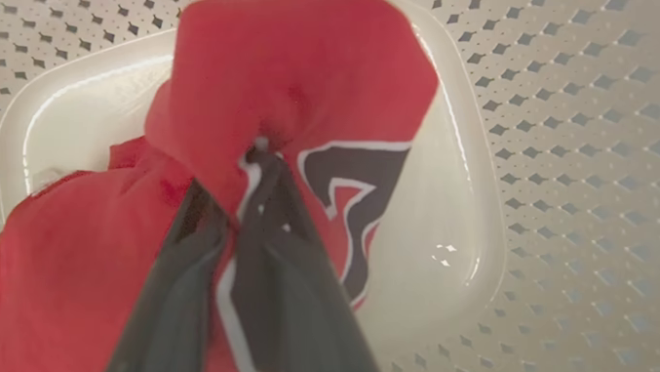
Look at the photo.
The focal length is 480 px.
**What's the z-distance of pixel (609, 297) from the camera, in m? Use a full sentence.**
The distance between the camera and pixel (609, 297) comes out to 0.225 metres.

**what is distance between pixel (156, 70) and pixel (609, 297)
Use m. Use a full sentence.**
The real-world distance between pixel (156, 70) and pixel (609, 297) is approximately 0.239 metres.

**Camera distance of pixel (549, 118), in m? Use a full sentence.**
The depth at pixel (549, 118) is 0.240 metres.

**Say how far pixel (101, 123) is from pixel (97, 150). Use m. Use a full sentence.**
The estimated distance from pixel (97, 150) to pixel (101, 123) is 0.016 metres.

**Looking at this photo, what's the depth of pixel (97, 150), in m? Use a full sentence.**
Pixel (97, 150) is at a depth of 0.248 metres.

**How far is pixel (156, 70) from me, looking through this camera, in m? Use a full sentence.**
The distance between the lens and pixel (156, 70) is 0.247 metres.

